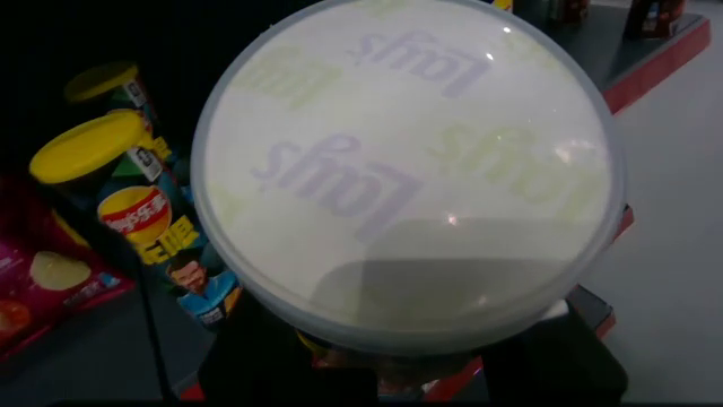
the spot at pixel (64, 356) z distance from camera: 15.1 in.
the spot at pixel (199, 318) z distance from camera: 12.6 in.
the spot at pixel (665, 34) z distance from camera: 21.2 in.
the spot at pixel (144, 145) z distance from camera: 9.4 in.
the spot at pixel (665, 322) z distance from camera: 45.1 in.
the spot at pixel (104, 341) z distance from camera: 15.1 in.
